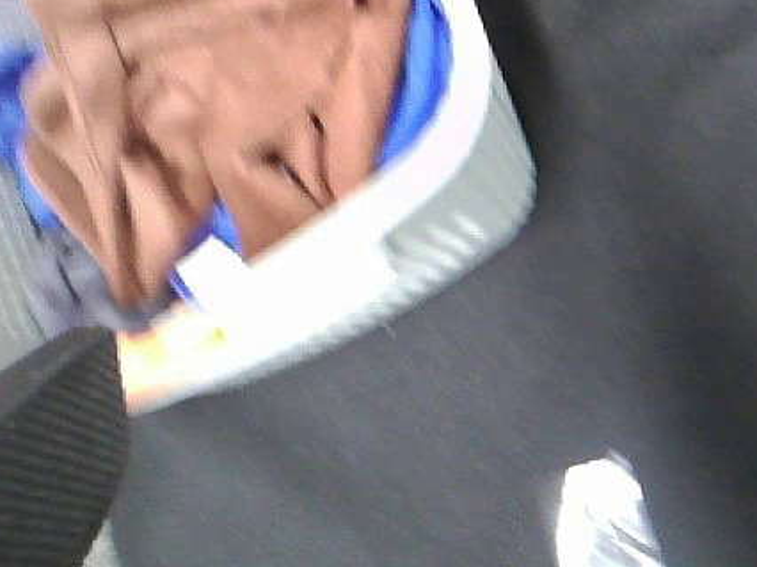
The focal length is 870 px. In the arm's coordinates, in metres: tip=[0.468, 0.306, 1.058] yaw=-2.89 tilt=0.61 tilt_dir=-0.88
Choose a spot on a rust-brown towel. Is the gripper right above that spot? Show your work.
Rust-brown towel: pixel (205, 39)
Spot straight below the gripper: (640, 347)
Offset right in the picture ~ -0.198 m
Offset up in the picture ~ 0.143 m
Picture right, in the arm's axes = (cos(yaw), sin(yaw)) = (cos(-2.89), sin(-2.89)) = (-0.969, -0.249)
Picture up, in the arm's axes = (-sin(yaw), cos(yaw)) = (0.249, -0.969)
Move = offset right * picture right + offset up * picture up = -0.198 * (-0.969, -0.249) + 0.143 * (0.249, -0.969) = (0.227, -0.089) m
New position = tip + move = (0.468, 0.306) + (0.227, -0.089) = (0.695, 0.217) m
Distance to move = sqrt(0.227**2 + (-0.089)**2) = 0.244 m
Lined up (within 0.02 m)? 0.244 >= 0.02, so no
